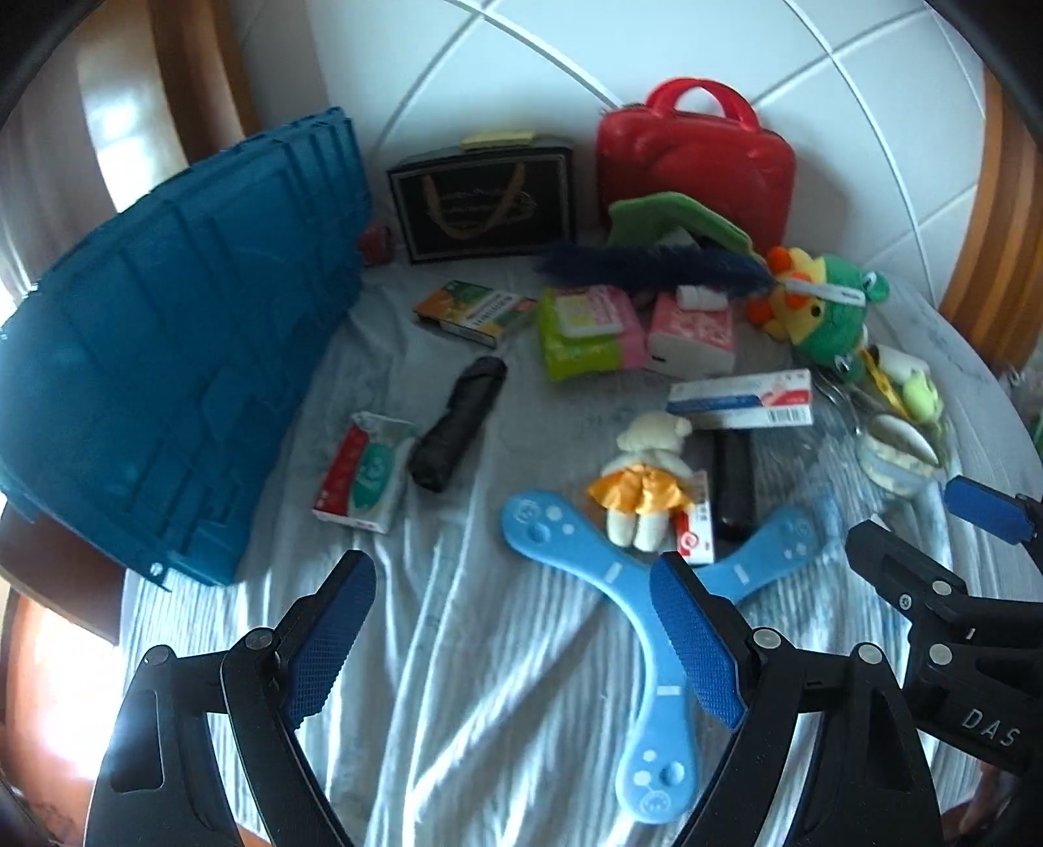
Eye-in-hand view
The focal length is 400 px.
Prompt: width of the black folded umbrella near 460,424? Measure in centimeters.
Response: I'd estimate 3.5 centimeters.

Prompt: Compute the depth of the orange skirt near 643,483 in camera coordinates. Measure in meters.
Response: Around 0.283 meters.

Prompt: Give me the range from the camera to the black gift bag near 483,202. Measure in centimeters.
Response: Approximately 51.2 centimeters.

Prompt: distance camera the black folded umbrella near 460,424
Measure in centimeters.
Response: About 34.6 centimeters.

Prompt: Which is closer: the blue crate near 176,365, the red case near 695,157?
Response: The blue crate sits closer.

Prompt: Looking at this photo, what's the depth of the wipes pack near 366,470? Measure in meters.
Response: The wipes pack near 366,470 sits about 0.331 meters away.

